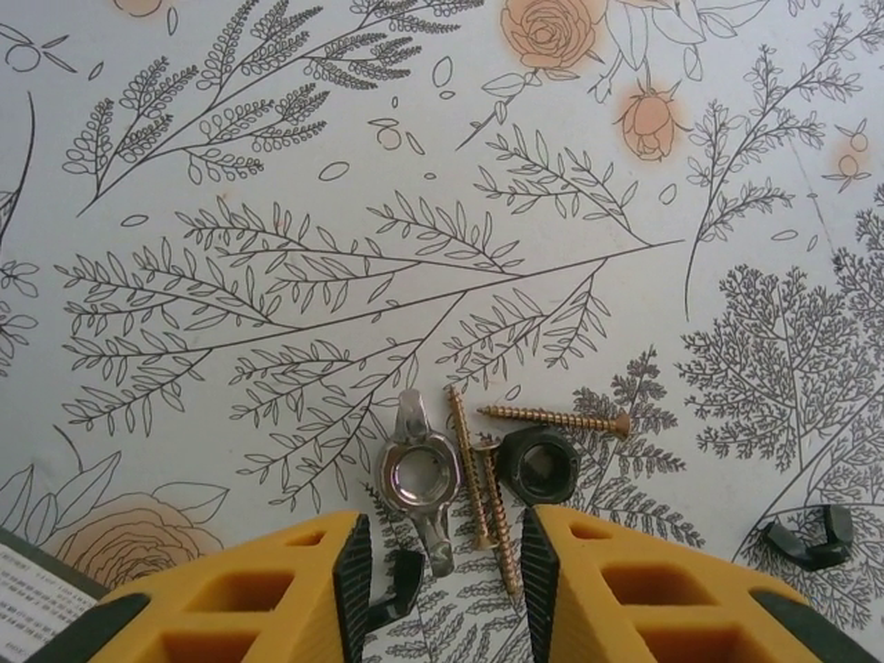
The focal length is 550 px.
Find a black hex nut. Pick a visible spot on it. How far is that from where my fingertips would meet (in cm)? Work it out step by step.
Where the fingertips would meet: pixel (447, 534), depth ≈ 9.3 cm
Black hex nut: pixel (542, 466), depth ≈ 13.9 cm
Forward = object depth - fingertip depth = 13.9 - 9.3 = 4.6 cm
Right of the fingertips ≈ 2.5 cm
Down from the fingertips ≈ -0.1 cm
Distance = √(forward² + right² + down²) = √(4.6² + 2.5² + (-0.1)²) = 5.2 cm
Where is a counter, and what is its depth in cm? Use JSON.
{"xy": [250, 305], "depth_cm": 12.8}
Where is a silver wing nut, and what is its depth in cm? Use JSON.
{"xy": [412, 474], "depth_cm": 13.0}
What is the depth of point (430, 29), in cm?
14.2
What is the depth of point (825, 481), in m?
0.155
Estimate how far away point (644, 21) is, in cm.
15.5
